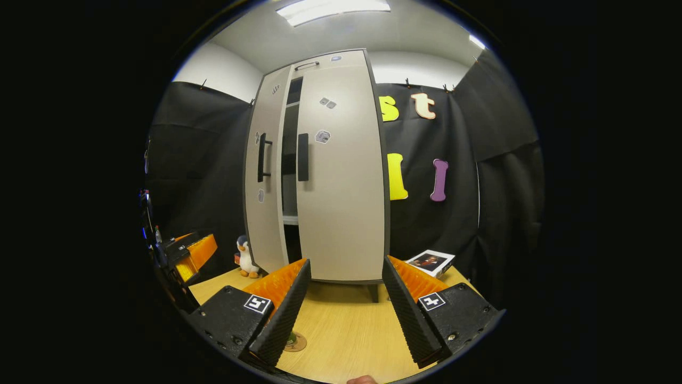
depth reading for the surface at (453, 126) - 0.733 meters.
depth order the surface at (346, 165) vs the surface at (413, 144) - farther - The surface at (413, 144).
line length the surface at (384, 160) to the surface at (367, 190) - 0.096 meters.
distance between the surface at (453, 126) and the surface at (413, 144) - 0.391 meters.
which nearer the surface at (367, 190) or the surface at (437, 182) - The surface at (367, 190).
